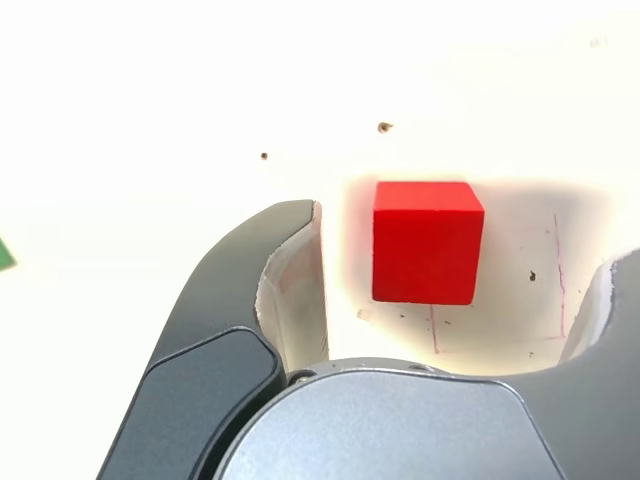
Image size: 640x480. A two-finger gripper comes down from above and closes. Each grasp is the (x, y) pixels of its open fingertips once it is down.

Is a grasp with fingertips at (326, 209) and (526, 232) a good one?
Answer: Yes

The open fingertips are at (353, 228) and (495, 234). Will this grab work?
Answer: Yes

